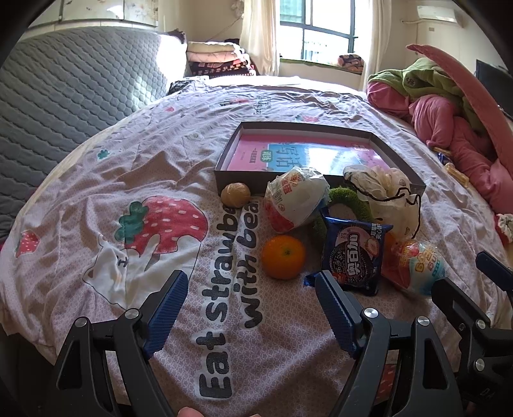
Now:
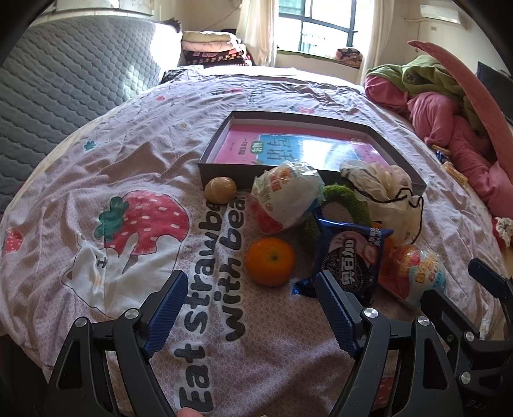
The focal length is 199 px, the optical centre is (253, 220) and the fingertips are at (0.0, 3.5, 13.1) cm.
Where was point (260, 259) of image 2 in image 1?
[274, 255]
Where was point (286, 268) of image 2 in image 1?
[298, 261]
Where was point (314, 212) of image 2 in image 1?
[321, 212]
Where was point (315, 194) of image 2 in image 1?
[322, 195]
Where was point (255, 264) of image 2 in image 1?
[270, 259]
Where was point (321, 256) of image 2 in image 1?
[328, 250]
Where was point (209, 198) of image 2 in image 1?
[225, 202]
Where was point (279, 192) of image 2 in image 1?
[290, 194]
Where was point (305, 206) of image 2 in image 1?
[313, 206]
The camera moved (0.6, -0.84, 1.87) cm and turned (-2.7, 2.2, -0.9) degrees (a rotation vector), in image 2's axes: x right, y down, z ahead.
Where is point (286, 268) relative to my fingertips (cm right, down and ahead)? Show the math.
In image 1: (298, 261)
Lens distortion: small
Corrected for the turn = (298, 261) rotated by (2.7, -2.2, 0.9) degrees = (289, 252)
Disparity in y = 252 − 268 = -16 px
Pixels from centre = 252 − 220 = 32 px
Depth = (focal length × move down − pixels from centre × move ahead) / disparity = (199 × (-0.84) − 32 × 1.87) / (-16) = (-167.16 − 59.84) / (-16) = -227 / (-16) = 14.2 cm
Right of the camera ≈ 2.4 cm
Down from the camera ≈ 3.6 cm
From the fingertips = (right, down, depth) − fingertips = (2.4, 3.6, 14.2) − (0.0, 3.5, 13.1) = (2.4, 0.1, 1.1) cm
If I closed now, would that point be between the fingertips? maybe
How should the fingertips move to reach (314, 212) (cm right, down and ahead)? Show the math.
In image 1: (321, 212)
Lens distortion: small
Corrected for the turn = (321, 212) rotated by (2.7, -2.2, 0.9) degrees = (313, 204)
Disparity in y = 204 − 212 = -8 px, too small to triangulate
Depth by eye ≈ 14.7 cm
Right of the camera ≈ 4.7 cm
Down from the camera ≈ -0.6 cm
From the fingertips = (right, down, depth) − fingertips = (4.7, -0.6, 14.7) − (0.0, 3.5, 13.1) = (4.7, -4.1, 1.6) cm
If I closed now, would that point be between the fingertips? no
